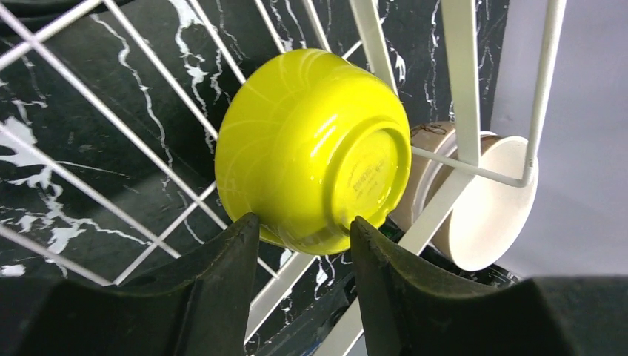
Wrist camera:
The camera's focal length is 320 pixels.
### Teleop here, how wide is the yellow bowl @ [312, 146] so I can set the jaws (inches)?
4.0 inches.

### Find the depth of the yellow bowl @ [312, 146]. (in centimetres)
12.8 centimetres.

